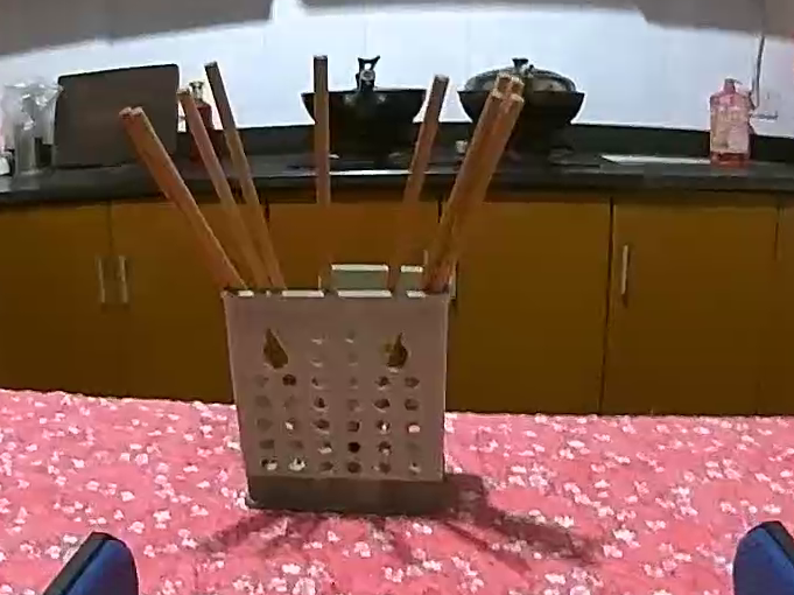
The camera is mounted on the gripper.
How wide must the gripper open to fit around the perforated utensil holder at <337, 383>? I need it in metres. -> 0.126 m
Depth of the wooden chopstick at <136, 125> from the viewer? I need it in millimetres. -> 335 mm
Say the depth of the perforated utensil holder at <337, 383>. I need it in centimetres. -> 41.7 cm
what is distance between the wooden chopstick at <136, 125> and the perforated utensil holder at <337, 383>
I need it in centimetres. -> 18.5 cm
